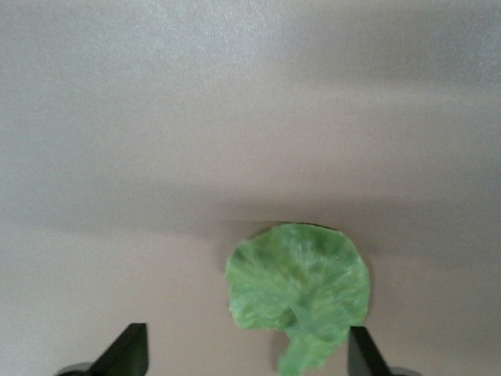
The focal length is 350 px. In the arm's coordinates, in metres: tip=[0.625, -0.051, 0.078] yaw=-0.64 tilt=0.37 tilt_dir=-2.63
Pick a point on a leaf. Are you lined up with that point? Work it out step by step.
Leaf: at (299, 278)
Spot straight below the gripper: (273, 256)
Offset right in the picture ≈ 0.018 m
Offset up in the picture ≈ -0.015 m
Picture right, in the arm's axes = (cos(yaw), sin(yaw)) = (cos(-0.64), sin(-0.64)) = (0.802, -0.597)
Picture up, in the arm's axes = (-sin(yaw), cos(yaw)) = (0.597, 0.802)
Move = offset right × picture right + offset up × picture up = 0.018 × (0.802, -0.597) + (-0.015) × (0.597, 0.802) = (0.005, -0.023) m
Goal = tip + move = (0.625, -0.051) + (0.005, -0.023) = (0.630, -0.074) m
Length of the move = √(0.005² + (-0.023)²) = 0.024 m
Lined up (within 0.02 m)? 0.024 ≥ 0.02, so no
